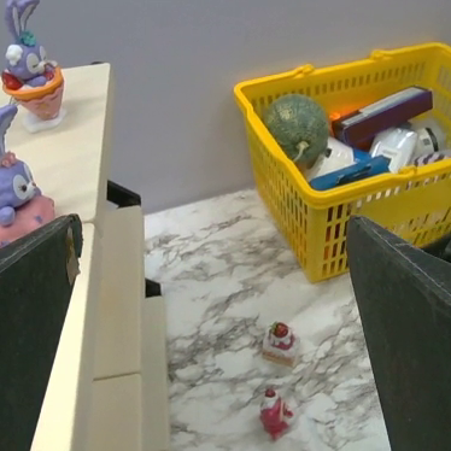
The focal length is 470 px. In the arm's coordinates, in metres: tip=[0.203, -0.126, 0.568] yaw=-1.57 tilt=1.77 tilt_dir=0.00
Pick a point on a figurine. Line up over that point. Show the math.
Figurine: pixel (31, 77)
Spot straight below the gripper: (227, 420)
Gap right in the picture ≈ -0.162 m
Gap up in the picture ≈ 0.244 m
Picture right, in the arm's axes = (cos(yaw), sin(yaw)) = (cos(-1.57), sin(-1.57)) = (0.001, -1.000)
Picture up, in the arm's axes = (-sin(yaw), cos(yaw)) = (1.000, 0.001)
Move = gap right * picture right + gap up * picture up = -0.162 * (0.001, -1.000) + 0.244 * (1.000, 0.001) = (0.244, 0.162) m
Target = tip + move = (0.203, -0.126) + (0.244, 0.162) = (0.447, 0.036) m
Length of the move = sqrt(0.244^2 + 0.162^2) = 0.293 m
Lined up before the move (within 0.02 m)? 0.293 >= 0.02, so no
